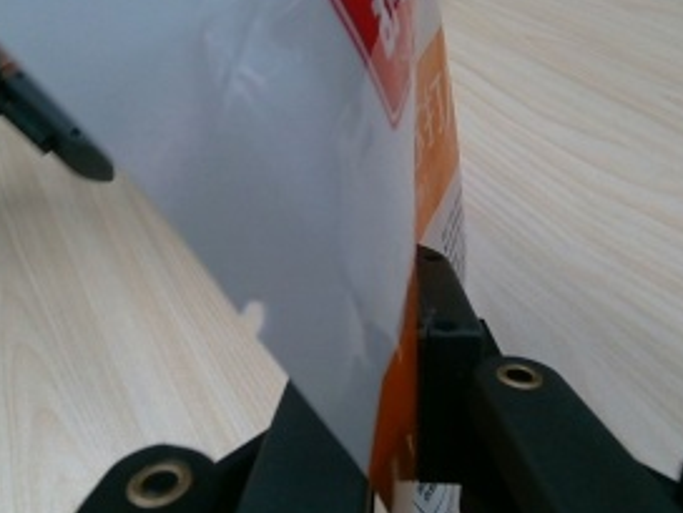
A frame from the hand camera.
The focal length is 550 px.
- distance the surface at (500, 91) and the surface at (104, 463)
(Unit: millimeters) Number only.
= 282
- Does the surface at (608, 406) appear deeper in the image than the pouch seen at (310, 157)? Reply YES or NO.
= YES
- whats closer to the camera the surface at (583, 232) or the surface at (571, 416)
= surface at (571, 416)
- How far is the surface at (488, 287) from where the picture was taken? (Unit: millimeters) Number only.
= 240
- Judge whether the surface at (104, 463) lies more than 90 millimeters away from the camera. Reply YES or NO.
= YES
